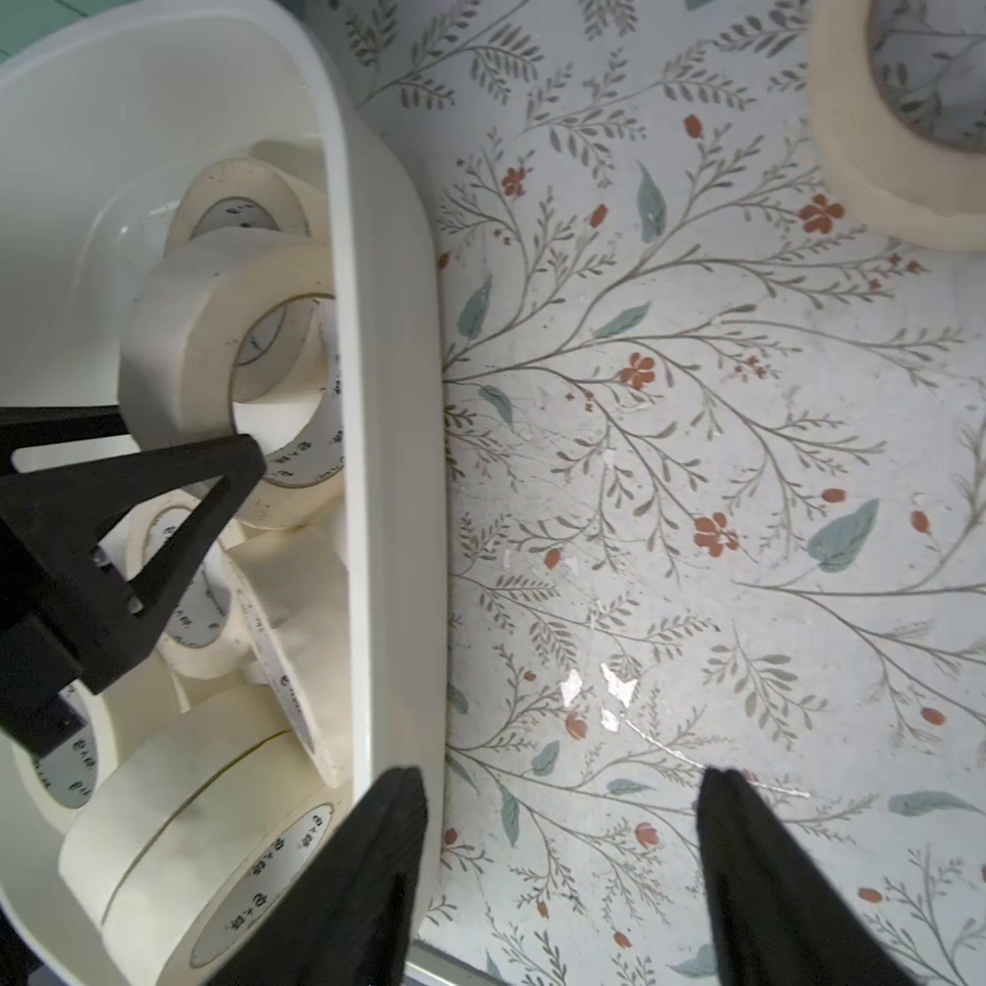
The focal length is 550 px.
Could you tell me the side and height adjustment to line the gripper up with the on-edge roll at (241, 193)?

17.2 cm left and 8.5 cm up

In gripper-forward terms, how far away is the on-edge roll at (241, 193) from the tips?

25.8 cm

